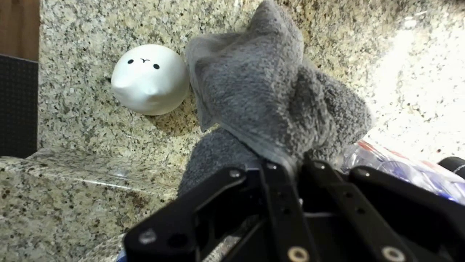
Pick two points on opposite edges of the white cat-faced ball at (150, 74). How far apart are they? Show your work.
Physical span ≈ 11.1 cm
Opposite edges: (150, 44), (150, 115)
Span in pixels = 115 - 44 = 71 px
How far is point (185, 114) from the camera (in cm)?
53.3
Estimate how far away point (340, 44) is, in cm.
50.4
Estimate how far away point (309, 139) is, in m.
0.140
